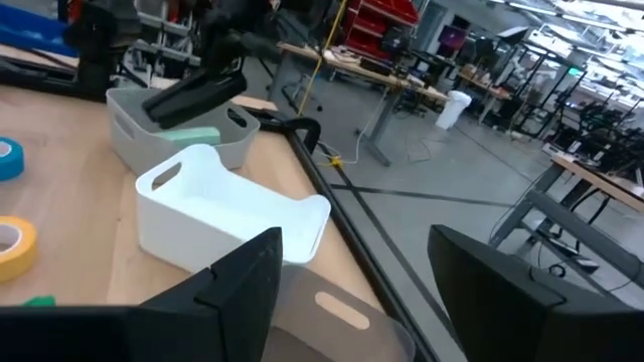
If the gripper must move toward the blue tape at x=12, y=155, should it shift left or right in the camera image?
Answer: left
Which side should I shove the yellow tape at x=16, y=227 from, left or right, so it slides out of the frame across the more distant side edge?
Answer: left
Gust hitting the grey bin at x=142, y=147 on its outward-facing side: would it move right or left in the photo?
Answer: right
